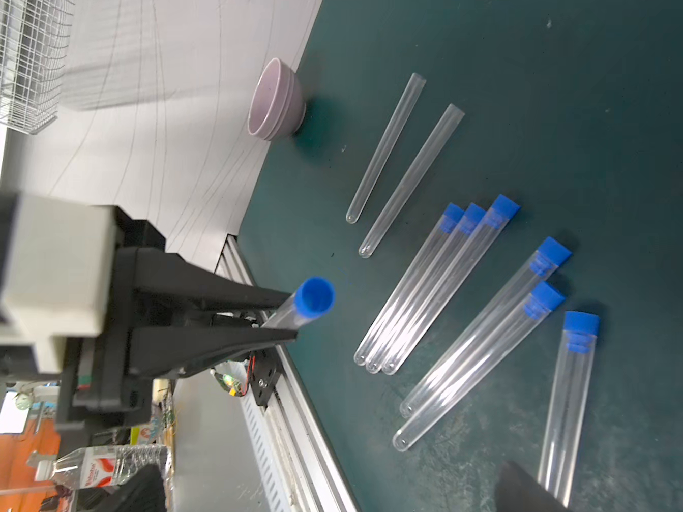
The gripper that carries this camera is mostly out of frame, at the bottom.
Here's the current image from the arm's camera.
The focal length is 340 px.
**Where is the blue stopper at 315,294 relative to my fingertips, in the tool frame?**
5 mm left, 21 mm up, 67 mm forward

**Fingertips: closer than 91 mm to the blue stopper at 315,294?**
Yes

